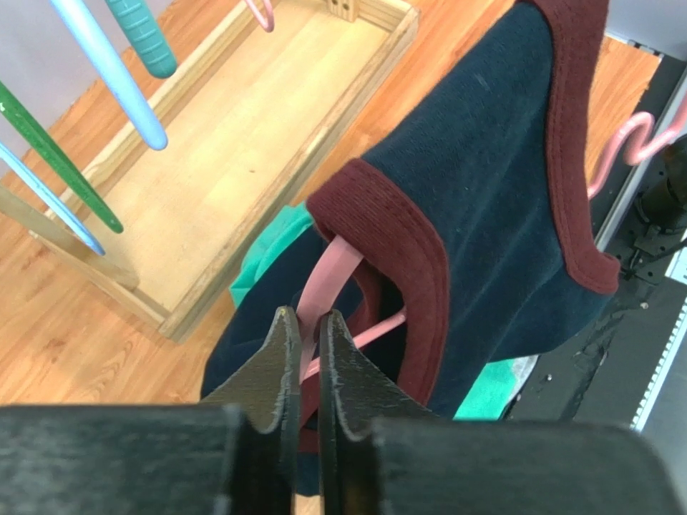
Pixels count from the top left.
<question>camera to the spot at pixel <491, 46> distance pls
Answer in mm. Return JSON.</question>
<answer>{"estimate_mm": 148}</answer>
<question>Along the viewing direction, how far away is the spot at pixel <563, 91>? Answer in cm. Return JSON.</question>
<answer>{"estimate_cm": 16.2}</answer>
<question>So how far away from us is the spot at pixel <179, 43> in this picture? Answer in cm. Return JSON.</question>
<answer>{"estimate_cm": 72.1}</answer>
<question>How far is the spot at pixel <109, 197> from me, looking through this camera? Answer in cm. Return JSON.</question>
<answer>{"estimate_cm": 62.3}</answer>
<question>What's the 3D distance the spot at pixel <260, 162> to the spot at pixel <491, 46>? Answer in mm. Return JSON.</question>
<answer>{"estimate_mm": 525}</answer>
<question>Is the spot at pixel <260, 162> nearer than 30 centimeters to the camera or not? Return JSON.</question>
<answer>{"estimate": false}</answer>
